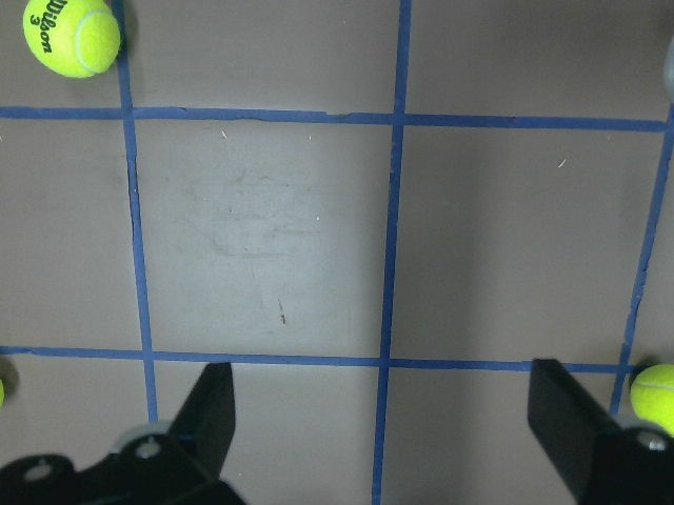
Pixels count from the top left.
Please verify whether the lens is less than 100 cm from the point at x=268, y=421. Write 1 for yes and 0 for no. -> 1
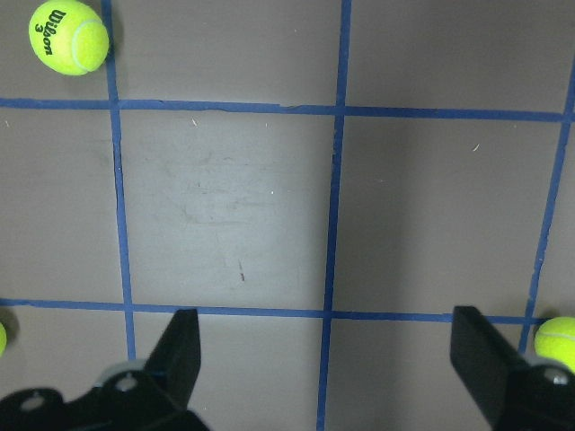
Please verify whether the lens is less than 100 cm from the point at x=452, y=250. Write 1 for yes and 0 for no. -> 1
